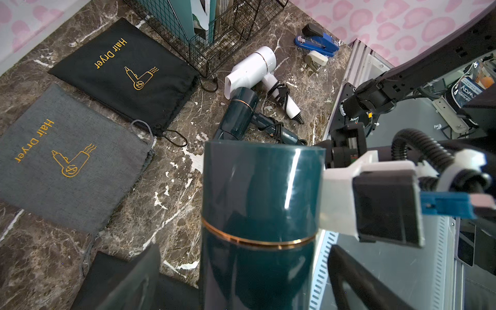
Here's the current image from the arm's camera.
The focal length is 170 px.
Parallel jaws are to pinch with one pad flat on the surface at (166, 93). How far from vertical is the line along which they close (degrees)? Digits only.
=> 9
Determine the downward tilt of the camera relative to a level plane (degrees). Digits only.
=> 69
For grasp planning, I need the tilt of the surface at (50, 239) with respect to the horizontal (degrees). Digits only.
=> 0
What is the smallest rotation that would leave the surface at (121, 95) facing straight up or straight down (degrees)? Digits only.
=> 20
